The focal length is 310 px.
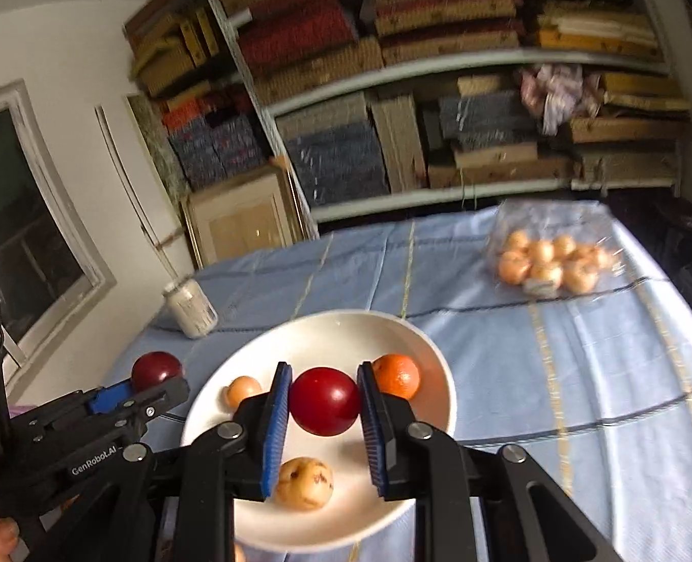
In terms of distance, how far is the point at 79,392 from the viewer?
15.0 centimetres

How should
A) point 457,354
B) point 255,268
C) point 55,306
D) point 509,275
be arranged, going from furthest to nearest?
point 55,306 > point 255,268 > point 509,275 > point 457,354

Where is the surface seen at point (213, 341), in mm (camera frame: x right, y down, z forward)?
(-203, 92, 444)

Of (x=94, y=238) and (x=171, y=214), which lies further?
(x=171, y=214)

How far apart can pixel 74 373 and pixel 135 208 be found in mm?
829

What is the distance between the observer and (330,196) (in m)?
1.372

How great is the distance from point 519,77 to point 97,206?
73.72 inches

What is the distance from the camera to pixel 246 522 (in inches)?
7.00

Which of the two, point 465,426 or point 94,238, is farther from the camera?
point 94,238

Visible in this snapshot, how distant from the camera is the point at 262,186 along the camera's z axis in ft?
4.215

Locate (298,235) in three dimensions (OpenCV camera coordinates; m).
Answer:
(-0.207, -0.201, 1.351)

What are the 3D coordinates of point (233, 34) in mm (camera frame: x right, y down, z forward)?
(-450, -1067, 963)

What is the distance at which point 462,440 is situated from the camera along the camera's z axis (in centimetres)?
22.0

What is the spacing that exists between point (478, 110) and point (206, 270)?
1.083 metres

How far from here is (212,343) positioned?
17.27 inches

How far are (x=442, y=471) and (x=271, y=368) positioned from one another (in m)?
0.310

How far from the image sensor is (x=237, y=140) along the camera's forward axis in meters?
1.337

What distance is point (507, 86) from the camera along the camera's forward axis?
966 millimetres

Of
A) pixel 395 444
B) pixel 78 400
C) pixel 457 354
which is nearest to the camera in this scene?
pixel 395 444

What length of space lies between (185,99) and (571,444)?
1.842 metres

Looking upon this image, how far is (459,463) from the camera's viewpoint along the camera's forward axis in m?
0.063

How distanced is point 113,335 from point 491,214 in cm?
145.4

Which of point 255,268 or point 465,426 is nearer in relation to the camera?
point 465,426
